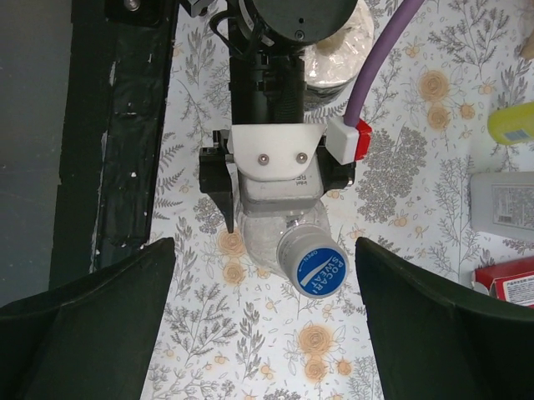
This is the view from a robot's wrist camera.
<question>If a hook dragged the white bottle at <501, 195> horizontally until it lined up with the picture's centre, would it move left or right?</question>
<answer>Left.</answer>
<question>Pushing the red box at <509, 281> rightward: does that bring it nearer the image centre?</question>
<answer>No.</answer>
